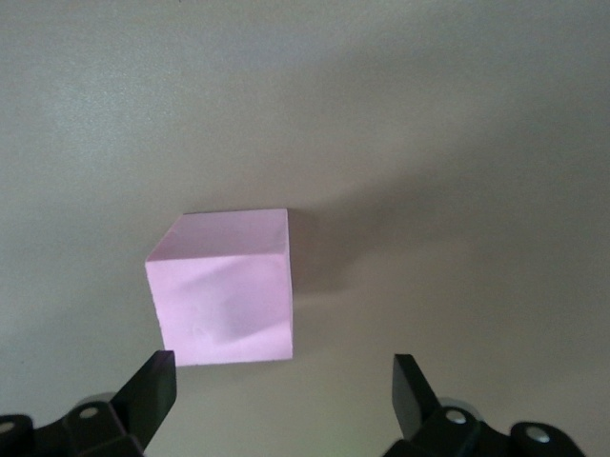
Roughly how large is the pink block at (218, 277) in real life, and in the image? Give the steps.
True span ≈ 8.0 cm
Edges: (215, 212), (223, 363)
Apparent span = sqrt((223 - 215)^2 + (363 - 212)^2) = 151 px
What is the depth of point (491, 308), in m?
0.245
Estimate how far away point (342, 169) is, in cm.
20.6
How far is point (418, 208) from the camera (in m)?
0.216
